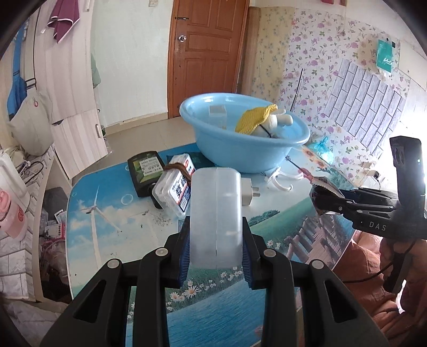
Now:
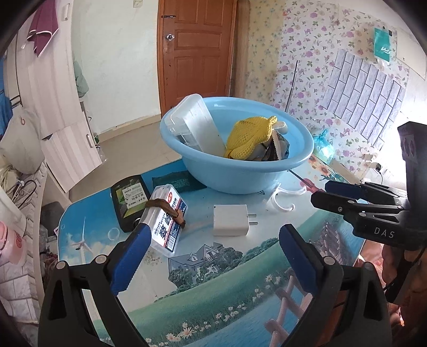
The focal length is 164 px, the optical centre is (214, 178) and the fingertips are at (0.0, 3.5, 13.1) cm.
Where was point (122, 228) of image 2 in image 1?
[137, 192]
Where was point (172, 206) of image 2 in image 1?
[188, 171]
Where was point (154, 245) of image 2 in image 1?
[170, 200]
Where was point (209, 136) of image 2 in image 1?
[220, 120]
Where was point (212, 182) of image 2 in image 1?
[220, 159]
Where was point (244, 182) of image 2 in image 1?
[248, 159]
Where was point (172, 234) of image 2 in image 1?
[185, 196]
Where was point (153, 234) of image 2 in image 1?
[171, 189]
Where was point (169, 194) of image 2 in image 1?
[186, 161]
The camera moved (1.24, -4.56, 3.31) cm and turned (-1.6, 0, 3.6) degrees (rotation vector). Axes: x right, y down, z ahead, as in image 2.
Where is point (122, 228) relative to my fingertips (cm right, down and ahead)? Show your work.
Match in image 1: (137, 192)
Lens distortion: too large to triangulate
Estimated depth ≈ 18.4 cm
Right of the camera ≈ -12.1 cm
Down from the camera ≈ 6.5 cm
From the fingertips = (right, down, depth) − fingertips = (-12.1, 6.5, 18.4) − (0.0, 3.5, 13.1) = (-12.1, 3.0, 5.3) cm
Between the fingers? no
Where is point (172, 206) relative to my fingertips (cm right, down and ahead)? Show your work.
Match in image 1: (188, 171)
Lens distortion: small
With the camera's turn undone = (188, 171) rotated by (1.6, 0, -3.6) degrees = (187, 168)
Disparity in y = 168 − 206 = -38 px
Pixels from centre = 168 − 178 = -10 px
Depth = (focal length × move down − pixels from centre × move ahead) / disparity = (164 × (-4.56) − (-10) × 3.31) / (-38) = (-747.84 − (-33.1)) / (-38) = -714.74 / (-38) = 18.8 cm
Right of the camera = (x − centre x) × depth / focal length = (172 − 214) × 18.8 / 164 = -4.8 cm
Down from the camera = (y − centre y) × depth / focal length = (206 − 178) × 18.8 / 164 = 3.2 cm
From the fingertips = (right, down, depth) − fingertips = (-4.8, 3.2, 18.8) − (0.0, 3.5, 13.1) = (-4.8, -0.3, 5.7) cm
Between the fingers? no
